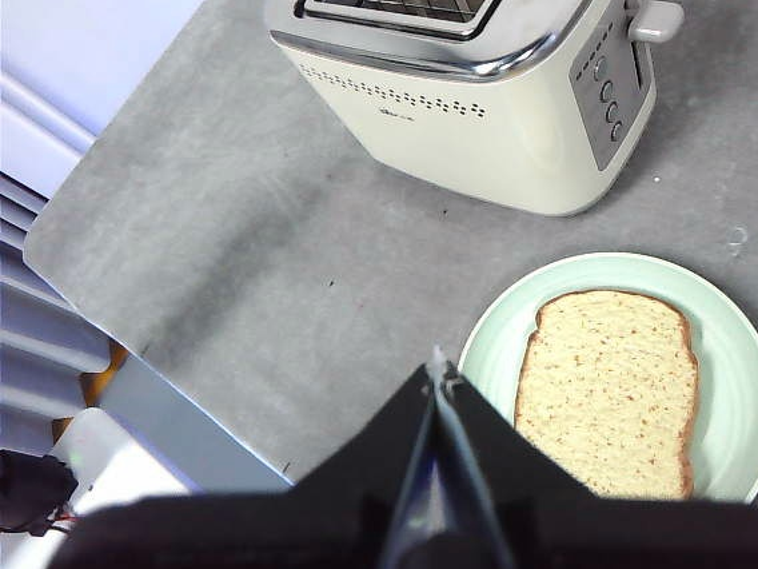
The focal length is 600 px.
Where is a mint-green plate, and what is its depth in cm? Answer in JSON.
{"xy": [742, 343], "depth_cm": 37.5}
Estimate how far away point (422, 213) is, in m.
0.544
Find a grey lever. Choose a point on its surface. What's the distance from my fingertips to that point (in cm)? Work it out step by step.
Where the fingertips would meet: at (437, 378), depth: about 13.4 cm
Grey lever: at (655, 20), depth: about 37.1 cm
Forward = object depth - fingertip depth = 37.1 - 13.4 = 23.7 cm
Right of the fingertips: about 13.4 cm
Down from the fingertips: about -17.4 cm
Total distance = sqrt(forward^2 + right^2 + down^2) = sqrt(23.7^2 + 13.4^2 + (-17.4)^2) = 32.3 cm
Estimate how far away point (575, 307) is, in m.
0.425
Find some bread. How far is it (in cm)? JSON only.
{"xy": [611, 390], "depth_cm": 38.6}
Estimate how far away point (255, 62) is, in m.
0.760
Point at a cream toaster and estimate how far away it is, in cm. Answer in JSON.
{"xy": [467, 90], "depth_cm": 35.8}
